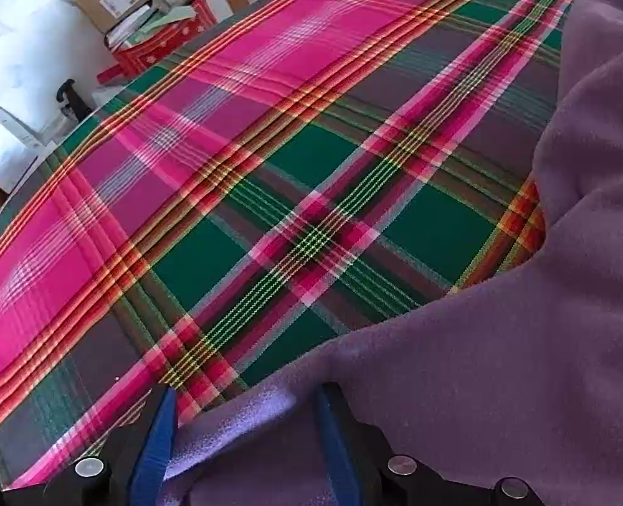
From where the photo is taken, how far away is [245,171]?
0.19m

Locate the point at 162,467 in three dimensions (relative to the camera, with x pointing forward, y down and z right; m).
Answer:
(0.082, 0.055, -0.037)

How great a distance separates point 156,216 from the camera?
19.4 cm

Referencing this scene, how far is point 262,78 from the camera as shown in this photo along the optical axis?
0.24 m

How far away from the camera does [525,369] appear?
0.10m

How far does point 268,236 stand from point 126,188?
11.1 cm

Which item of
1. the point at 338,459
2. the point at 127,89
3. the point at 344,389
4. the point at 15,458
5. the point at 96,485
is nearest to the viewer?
the point at 96,485

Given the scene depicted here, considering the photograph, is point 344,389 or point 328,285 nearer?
point 344,389

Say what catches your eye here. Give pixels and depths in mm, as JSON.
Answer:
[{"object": "plaid bedcover", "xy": [227, 190], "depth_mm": 190}]

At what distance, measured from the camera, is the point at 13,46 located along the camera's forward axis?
73.1 cm

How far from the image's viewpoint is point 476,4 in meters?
0.24

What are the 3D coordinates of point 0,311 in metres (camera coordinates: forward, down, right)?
(0.190, 0.034, -0.202)

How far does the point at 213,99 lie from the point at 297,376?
0.20 meters

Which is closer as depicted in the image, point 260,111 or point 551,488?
point 551,488

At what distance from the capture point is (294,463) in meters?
0.10

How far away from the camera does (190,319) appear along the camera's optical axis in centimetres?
15.5

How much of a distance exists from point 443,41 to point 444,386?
0.22 metres

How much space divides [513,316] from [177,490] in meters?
0.12
